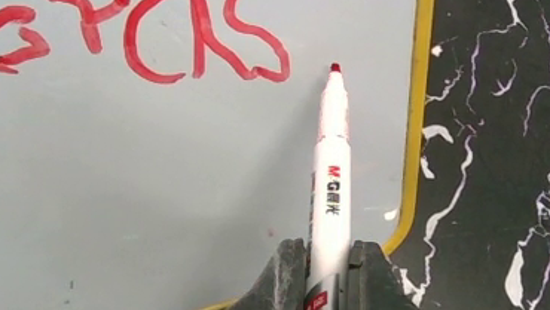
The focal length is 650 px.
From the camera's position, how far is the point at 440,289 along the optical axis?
265mm

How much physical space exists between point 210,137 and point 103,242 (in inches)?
1.76

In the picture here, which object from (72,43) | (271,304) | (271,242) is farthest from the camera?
(271,242)

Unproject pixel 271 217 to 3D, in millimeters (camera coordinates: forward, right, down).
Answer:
(215, -1, 21)

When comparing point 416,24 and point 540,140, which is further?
point 540,140

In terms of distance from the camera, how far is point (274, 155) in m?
0.204

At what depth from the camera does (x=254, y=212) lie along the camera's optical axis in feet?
0.696

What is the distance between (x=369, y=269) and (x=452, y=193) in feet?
0.595

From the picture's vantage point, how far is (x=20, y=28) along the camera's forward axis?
16.1 centimetres

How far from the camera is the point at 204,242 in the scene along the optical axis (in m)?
0.211

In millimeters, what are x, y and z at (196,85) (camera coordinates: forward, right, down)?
(184, -21, -19)

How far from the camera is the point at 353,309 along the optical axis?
98 millimetres

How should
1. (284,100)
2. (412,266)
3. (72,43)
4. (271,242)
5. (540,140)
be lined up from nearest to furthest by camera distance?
(72,43) → (284,100) → (271,242) → (412,266) → (540,140)

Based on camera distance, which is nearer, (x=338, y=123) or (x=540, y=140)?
(x=338, y=123)

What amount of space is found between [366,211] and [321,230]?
8.9 centimetres

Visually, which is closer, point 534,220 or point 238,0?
point 238,0

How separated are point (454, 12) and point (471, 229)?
122mm

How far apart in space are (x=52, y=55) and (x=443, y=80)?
20.2 centimetres

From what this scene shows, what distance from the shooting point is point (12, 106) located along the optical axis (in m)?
0.170

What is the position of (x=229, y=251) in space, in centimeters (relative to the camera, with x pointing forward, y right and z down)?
(21.6, -1.4, 3.2)

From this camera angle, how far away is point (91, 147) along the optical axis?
18.2 centimetres

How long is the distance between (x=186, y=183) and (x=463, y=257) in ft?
0.449

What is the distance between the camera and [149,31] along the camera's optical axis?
6.76 inches
